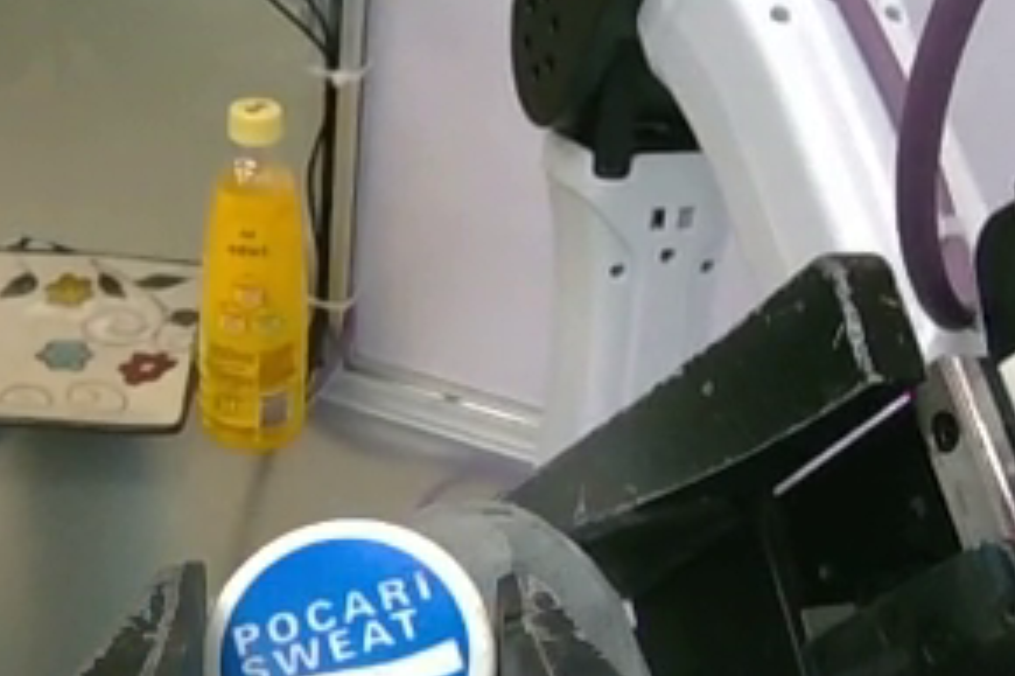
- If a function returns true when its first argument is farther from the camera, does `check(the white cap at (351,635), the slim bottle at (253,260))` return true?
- No.
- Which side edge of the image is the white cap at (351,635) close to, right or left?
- Left.
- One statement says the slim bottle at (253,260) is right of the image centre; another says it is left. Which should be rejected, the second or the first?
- The first.
